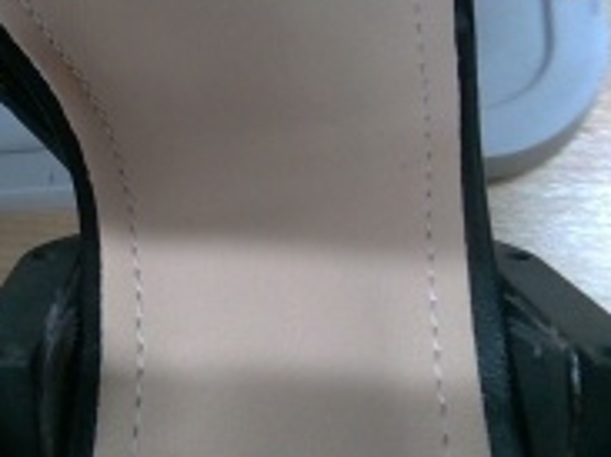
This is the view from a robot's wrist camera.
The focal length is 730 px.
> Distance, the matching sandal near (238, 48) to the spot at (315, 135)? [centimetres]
1.3 centimetres.
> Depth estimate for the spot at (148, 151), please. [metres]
0.081 metres.
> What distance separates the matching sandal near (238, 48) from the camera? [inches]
3.3 inches.
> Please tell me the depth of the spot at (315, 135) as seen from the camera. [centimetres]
8.3 centimetres.
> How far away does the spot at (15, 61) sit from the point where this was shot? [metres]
0.082 metres.
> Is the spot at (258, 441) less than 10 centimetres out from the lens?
Yep.
